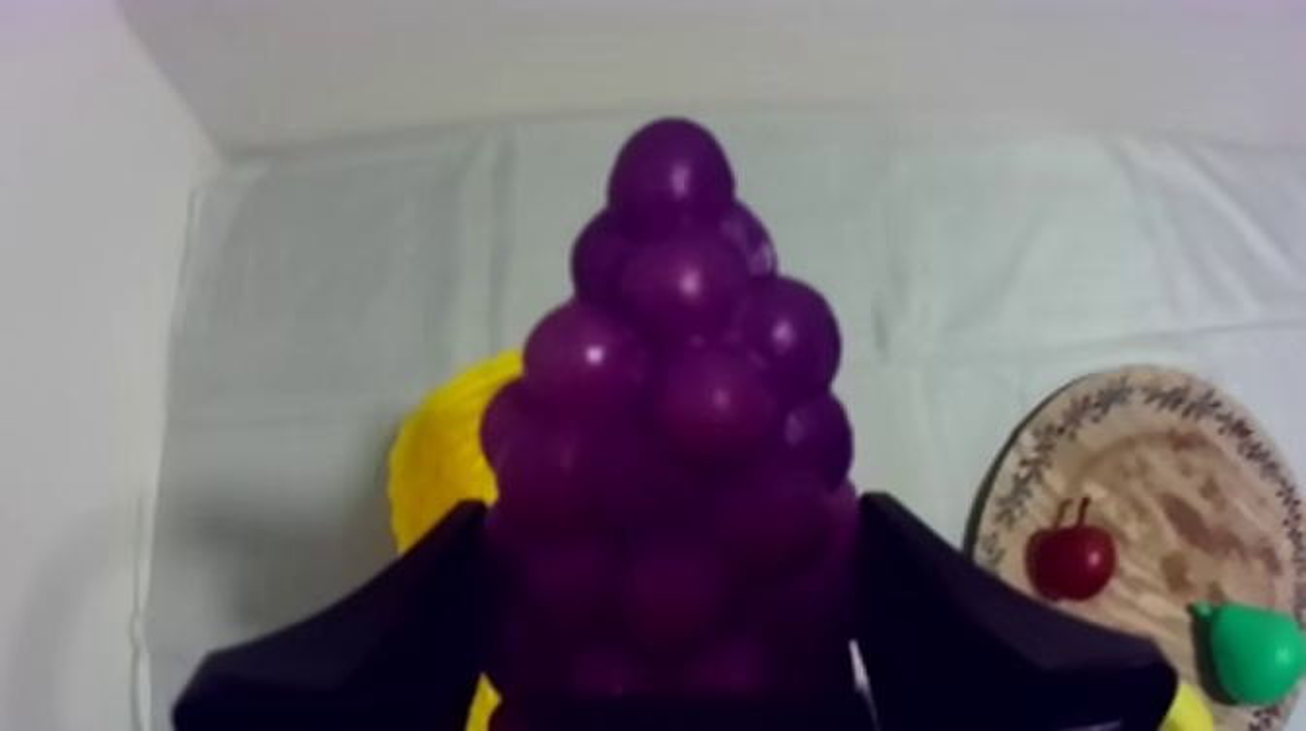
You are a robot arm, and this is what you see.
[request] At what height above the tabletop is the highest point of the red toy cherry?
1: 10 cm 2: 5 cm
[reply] 2
